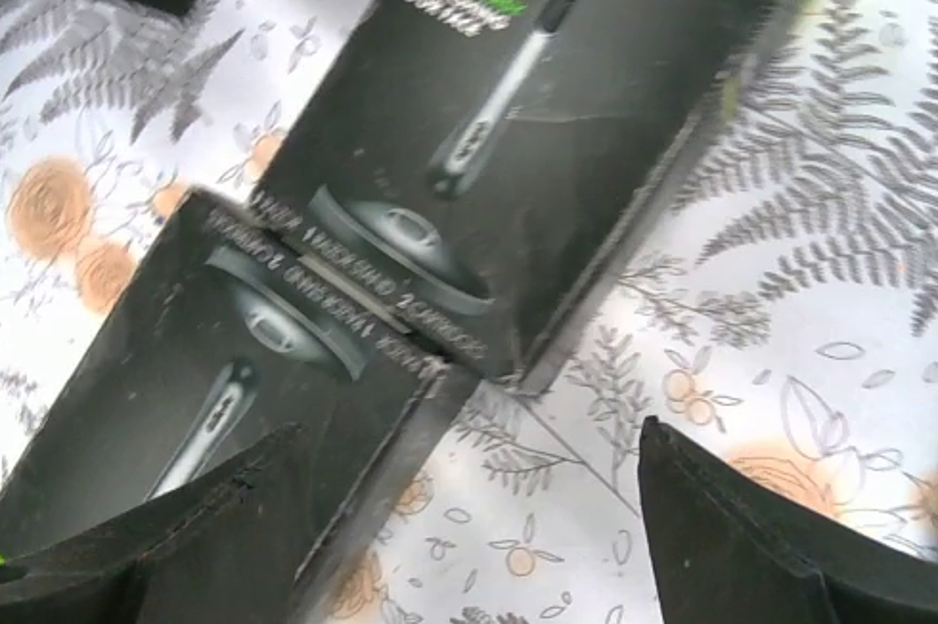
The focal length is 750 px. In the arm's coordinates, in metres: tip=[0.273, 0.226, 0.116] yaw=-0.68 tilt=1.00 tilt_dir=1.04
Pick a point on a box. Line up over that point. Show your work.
Box: pixel (487, 144)
Spot straight below the gripper: (548, 436)
Error right in the picture ≈ -0.008 m
Error up in the picture ≈ 0.078 m
Picture right, in the arm's axes = (cos(yaw), sin(yaw)) = (cos(-0.68), sin(-0.68)) = (0.778, -0.629)
Picture up, in the arm's axes = (-sin(yaw), cos(yaw)) = (0.629, 0.778)
Move = error right × picture right + error up × picture up = -0.008 × (0.778, -0.629) + 0.078 × (0.629, 0.778) = (0.043, 0.066) m
Goal = tip + move = (0.273, 0.226) + (0.043, 0.066) = (0.316, 0.292) m
Distance to move = √(0.043² + 0.066²) = 0.079 m
Lined up before the move (within 0.02 m)? 0.079 ≥ 0.02, so no
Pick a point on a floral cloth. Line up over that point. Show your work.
Floral cloth: pixel (797, 316)
Spot straight below the gripper: (548, 436)
Error right in the picture ≈ 0.078 m
Error up in the picture ≈ 0.037 m
Picture right, in the arm's axes = (cos(yaw), sin(yaw)) = (cos(-0.68), sin(-0.68)) = (0.778, -0.629)
Picture up, in the arm's axes = (-sin(yaw), cos(yaw)) = (0.629, 0.778)
Move = error right × picture right + error up × picture up = 0.078 × (0.778, -0.629) + 0.037 × (0.629, 0.778) = (0.084, -0.020) m
Goal = tip + move = (0.273, 0.226) + (0.084, -0.020) = (0.357, 0.206) m
Distance to move = √(0.084² + (-0.020)²) = 0.086 m
Lined up before the move (within 0.02 m)? 0.086 ≥ 0.02, so no
